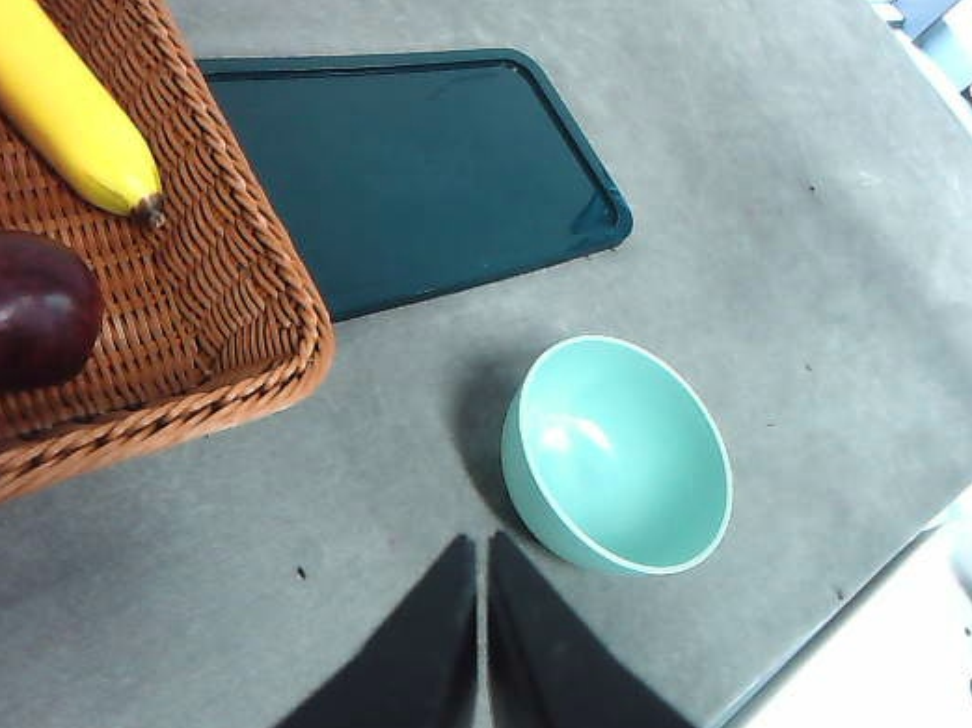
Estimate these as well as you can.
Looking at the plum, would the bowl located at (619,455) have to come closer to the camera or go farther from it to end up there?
closer
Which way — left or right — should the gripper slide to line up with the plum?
left
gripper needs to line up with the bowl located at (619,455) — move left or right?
right
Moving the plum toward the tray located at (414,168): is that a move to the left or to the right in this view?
right
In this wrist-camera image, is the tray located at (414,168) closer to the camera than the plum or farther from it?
farther
